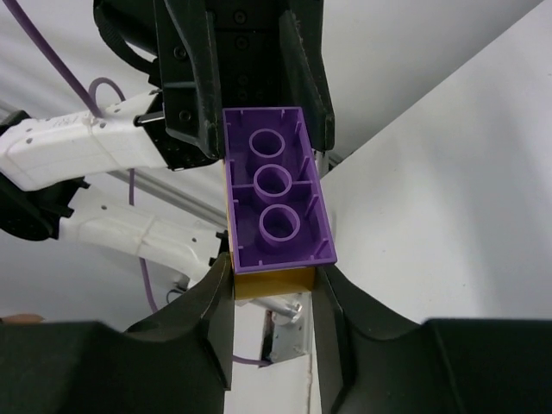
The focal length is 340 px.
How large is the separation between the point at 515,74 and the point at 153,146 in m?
0.416

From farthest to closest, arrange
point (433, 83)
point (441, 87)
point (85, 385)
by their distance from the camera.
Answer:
point (433, 83) > point (441, 87) > point (85, 385)

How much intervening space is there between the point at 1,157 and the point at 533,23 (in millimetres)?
612

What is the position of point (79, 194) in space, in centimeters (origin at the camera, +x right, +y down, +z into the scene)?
(-25.2, -2.1, 41.8)

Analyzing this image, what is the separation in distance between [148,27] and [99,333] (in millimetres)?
243

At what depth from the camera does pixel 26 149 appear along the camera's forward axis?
32.2 centimetres

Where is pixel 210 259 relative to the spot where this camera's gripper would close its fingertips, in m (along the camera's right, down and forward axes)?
(-0.095, 0.043, 0.312)

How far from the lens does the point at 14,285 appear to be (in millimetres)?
1529

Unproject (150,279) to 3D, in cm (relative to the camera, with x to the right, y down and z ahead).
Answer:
(-55.2, 28.4, 141.6)

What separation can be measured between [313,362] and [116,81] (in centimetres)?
59.9

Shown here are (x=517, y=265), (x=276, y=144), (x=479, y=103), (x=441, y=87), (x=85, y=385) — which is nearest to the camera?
(x=85, y=385)

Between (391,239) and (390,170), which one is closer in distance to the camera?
(391,239)

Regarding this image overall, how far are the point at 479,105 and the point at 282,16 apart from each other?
0.369m

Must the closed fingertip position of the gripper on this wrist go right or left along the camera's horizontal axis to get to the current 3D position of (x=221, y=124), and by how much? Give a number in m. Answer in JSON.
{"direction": "left", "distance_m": 0.017}

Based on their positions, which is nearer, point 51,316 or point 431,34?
point 431,34

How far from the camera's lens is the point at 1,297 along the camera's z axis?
1.618 metres

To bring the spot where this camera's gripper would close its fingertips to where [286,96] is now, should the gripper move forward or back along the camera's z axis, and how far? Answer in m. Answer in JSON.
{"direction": "forward", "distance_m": 0.022}

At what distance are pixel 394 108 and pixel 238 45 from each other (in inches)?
21.65

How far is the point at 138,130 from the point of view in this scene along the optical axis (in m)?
0.292

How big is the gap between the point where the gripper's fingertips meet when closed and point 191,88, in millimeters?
96

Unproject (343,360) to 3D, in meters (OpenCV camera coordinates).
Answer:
(0.014, 0.034, 0.078)

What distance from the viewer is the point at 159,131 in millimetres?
290

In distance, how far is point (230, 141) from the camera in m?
0.121

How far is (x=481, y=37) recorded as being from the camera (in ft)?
1.745

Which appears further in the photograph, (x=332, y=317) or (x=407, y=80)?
(x=407, y=80)

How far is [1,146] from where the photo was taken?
0.331 metres

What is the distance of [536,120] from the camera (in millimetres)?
350
